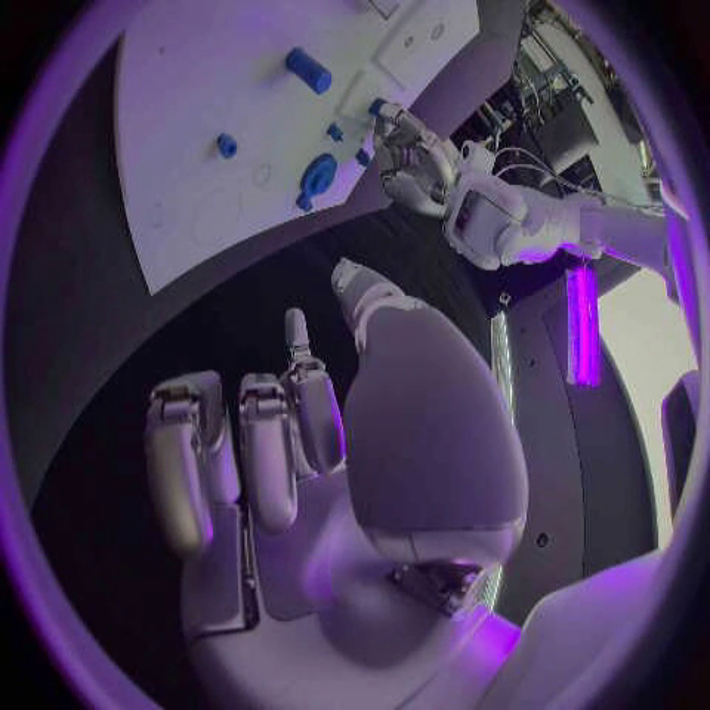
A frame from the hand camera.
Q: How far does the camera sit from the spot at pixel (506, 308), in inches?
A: Roughly 90.8 inches.
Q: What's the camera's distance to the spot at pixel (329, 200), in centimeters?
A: Roughly 34.5 centimeters.
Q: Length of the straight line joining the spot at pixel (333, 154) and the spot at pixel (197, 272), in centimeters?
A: Roughly 23.8 centimeters.
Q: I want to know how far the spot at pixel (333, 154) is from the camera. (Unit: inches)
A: Roughly 9.3 inches.
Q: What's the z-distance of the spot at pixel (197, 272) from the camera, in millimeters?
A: Roughly 226 millimeters.
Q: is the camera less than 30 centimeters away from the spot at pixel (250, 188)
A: Yes.
